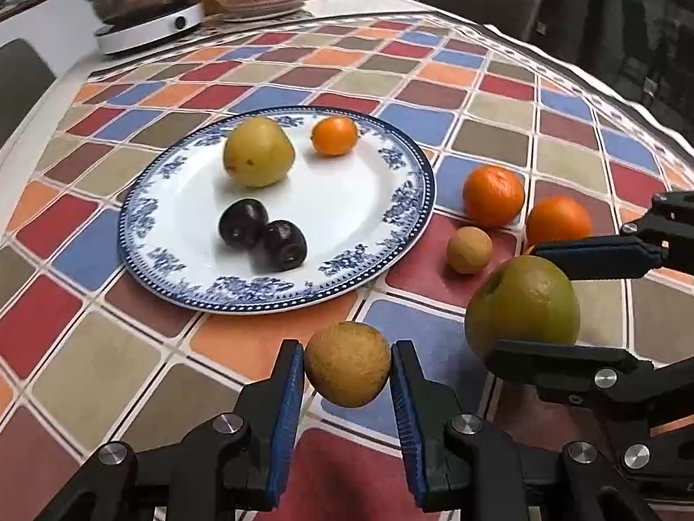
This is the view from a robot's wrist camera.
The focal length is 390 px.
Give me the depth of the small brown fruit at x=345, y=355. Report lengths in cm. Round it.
11 cm
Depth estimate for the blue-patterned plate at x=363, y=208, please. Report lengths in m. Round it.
0.25 m
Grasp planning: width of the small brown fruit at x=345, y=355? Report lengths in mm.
26 mm
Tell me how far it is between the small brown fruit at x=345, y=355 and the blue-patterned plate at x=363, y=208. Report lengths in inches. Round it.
6 in
